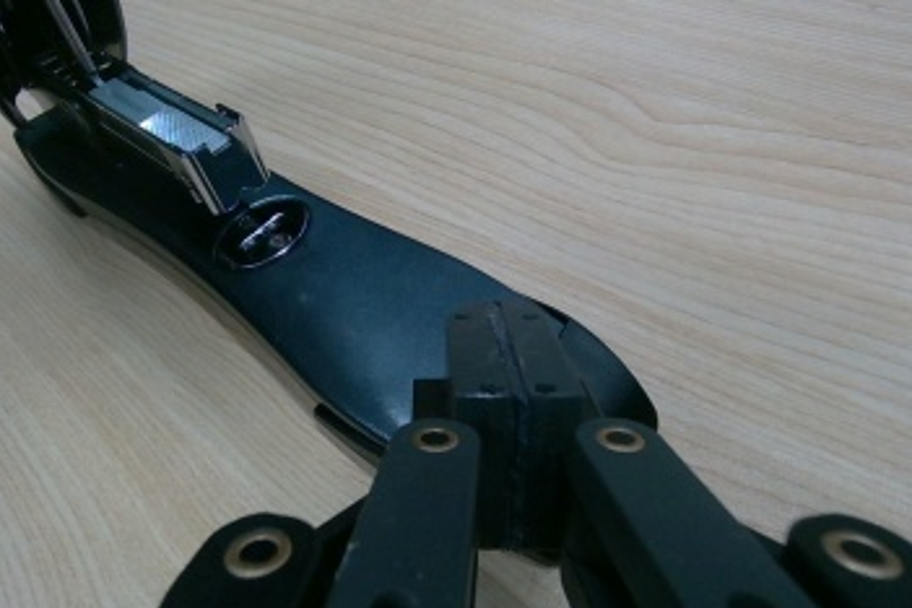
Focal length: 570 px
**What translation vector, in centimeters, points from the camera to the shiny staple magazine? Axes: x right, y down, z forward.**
-6.6, -4.2, 13.6

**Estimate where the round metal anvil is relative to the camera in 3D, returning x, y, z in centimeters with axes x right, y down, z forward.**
-4.8, -2.1, 14.9

